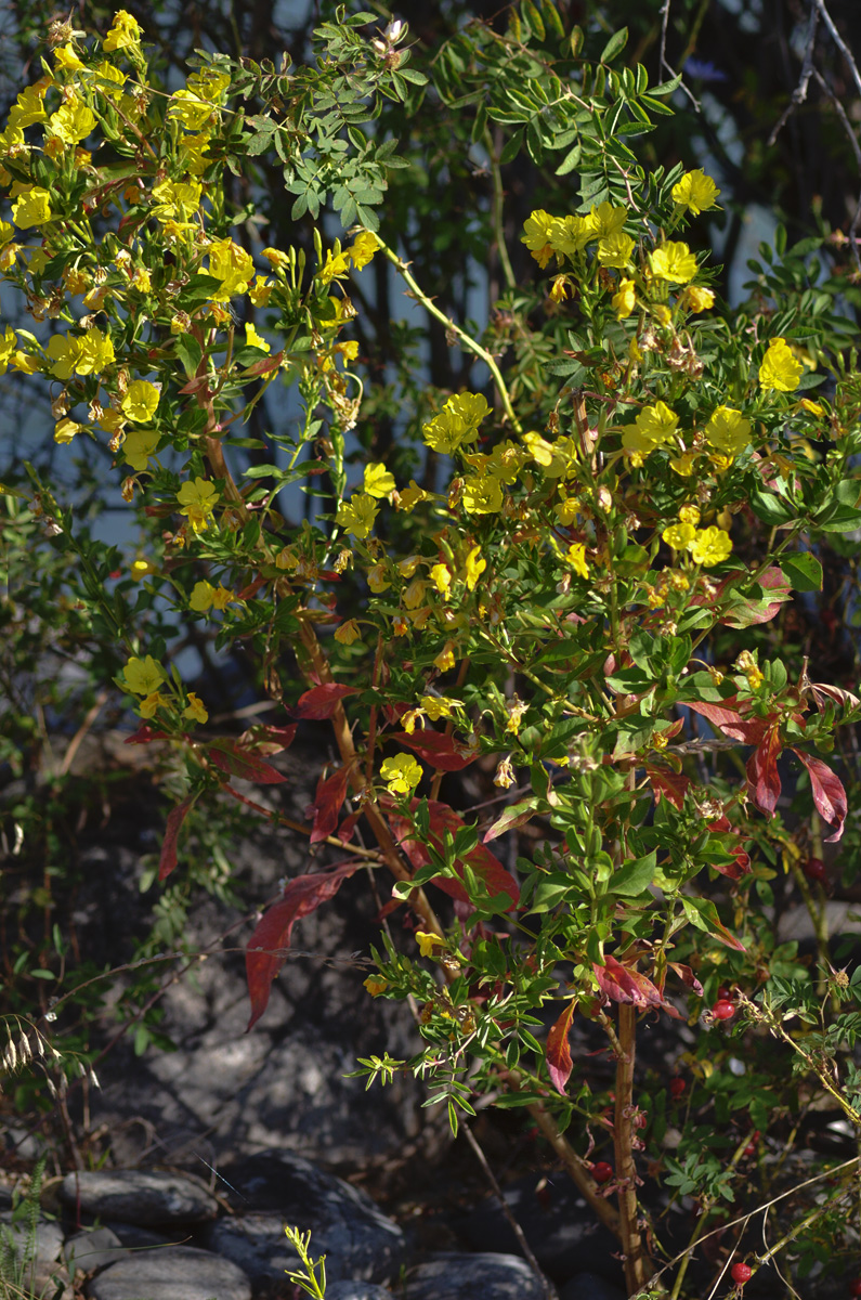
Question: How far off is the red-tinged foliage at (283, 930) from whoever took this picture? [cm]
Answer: Approximately 123.0 cm.

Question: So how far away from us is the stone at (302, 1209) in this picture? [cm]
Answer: It's roughly 149.0 cm from the lens.

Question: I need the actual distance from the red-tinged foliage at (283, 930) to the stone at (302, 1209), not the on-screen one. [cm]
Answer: Close to 38.2 cm.

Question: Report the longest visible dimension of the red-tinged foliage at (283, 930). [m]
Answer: 0.138 m, roughly.

